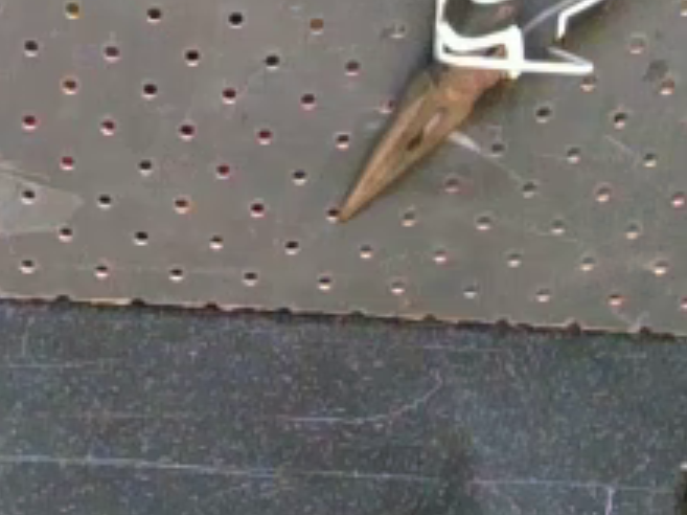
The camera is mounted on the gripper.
The range from the camera to the surface at 101,306 is fourteen inches.
The camera sees the surface at 484,472 at a depth of thirteen inches.
Between the surface at 550,510 and the surface at 610,315, the distance is four inches.
